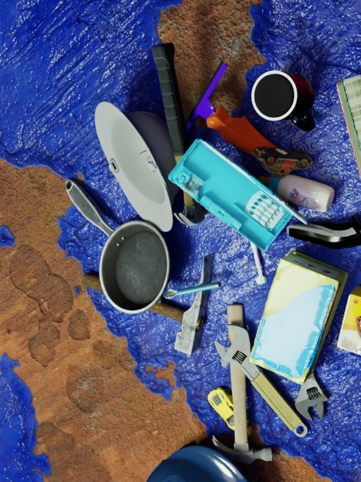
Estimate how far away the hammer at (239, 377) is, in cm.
125.0
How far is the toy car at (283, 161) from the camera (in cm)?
110.2
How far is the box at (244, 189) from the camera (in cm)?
107.3
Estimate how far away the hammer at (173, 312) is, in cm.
130.3
